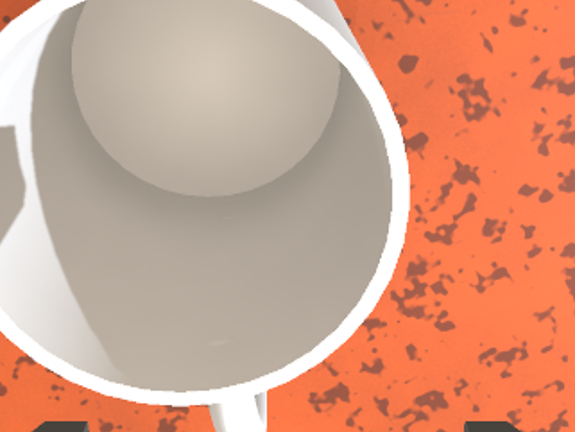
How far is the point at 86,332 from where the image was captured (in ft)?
0.589

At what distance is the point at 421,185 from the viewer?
0.889ft

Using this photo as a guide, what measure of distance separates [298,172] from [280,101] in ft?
0.070

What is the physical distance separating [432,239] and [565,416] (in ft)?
0.267

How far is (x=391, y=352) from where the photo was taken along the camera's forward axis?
29.3cm

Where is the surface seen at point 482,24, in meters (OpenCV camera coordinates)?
(0.056, -0.055, 0.253)

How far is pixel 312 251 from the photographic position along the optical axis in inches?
8.00

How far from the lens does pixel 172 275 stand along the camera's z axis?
21.5 centimetres

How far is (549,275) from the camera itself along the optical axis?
28.4cm

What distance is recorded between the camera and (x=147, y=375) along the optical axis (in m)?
0.174

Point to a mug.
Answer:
[178, 176]

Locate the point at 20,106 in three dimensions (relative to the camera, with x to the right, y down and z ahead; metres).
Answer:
(-0.058, -0.024, 0.194)

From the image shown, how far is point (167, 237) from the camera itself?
9.23 inches
